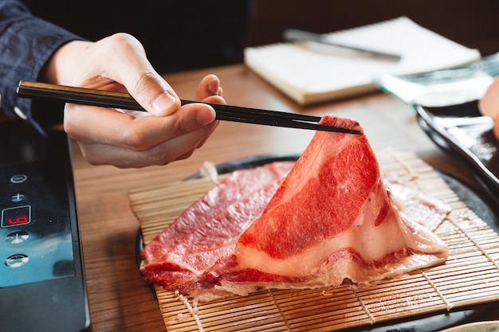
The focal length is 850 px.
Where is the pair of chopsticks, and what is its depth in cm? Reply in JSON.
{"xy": [132, 104], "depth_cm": 52.5}
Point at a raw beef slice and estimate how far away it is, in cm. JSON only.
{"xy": [320, 228], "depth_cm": 56.1}
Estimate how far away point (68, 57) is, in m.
0.642
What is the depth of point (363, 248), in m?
0.564
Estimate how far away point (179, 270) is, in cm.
55.8
